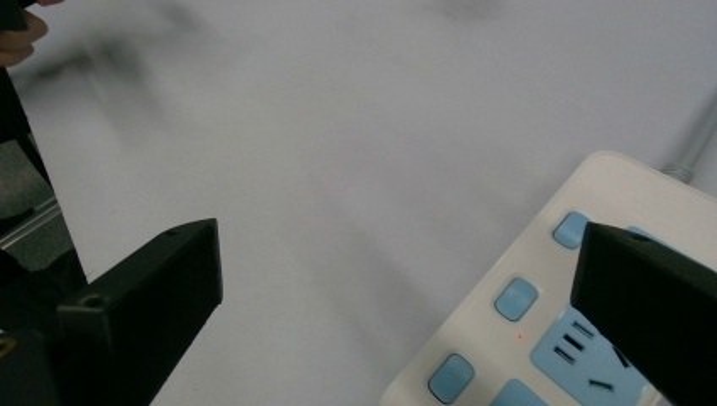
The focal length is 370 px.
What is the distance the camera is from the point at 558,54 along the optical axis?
0.812 feet

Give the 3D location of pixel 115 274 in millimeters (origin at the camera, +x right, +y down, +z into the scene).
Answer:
(-43, 13, 65)

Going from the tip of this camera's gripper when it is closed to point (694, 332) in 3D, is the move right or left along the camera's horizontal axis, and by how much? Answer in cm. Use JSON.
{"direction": "right", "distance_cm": 5.0}

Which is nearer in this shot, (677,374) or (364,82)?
(677,374)

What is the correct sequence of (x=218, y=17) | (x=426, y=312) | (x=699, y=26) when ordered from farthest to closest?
(x=218, y=17)
(x=699, y=26)
(x=426, y=312)

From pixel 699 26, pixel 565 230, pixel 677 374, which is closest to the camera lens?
pixel 677 374

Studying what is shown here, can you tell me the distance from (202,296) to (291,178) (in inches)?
6.52

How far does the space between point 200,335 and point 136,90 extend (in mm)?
241

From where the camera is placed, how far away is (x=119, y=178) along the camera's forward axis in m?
0.275

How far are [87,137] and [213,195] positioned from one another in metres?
0.152

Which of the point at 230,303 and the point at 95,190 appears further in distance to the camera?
the point at 95,190

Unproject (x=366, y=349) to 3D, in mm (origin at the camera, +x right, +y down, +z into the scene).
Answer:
(4, 72, 181)

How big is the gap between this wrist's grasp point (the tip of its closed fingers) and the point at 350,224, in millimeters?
106

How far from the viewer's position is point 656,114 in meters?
0.211

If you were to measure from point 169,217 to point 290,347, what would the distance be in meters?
0.126

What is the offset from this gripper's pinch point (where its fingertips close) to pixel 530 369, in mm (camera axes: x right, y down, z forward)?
(56, 57, 26)

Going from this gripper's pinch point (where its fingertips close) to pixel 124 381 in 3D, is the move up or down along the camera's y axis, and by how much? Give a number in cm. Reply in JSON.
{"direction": "down", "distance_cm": 2.1}

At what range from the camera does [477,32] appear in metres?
0.274

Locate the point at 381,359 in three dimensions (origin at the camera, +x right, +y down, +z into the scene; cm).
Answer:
(1.1, 7.6, 17.7)

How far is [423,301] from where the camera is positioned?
0.612ft

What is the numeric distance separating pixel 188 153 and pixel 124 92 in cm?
11.9

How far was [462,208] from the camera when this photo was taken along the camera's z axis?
20.7cm

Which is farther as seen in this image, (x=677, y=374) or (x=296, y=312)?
(x=296, y=312)

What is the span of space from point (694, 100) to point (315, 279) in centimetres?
24.0

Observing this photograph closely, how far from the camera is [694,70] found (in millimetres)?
220

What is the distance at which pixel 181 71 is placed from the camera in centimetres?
32.6

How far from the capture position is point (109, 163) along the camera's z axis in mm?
286
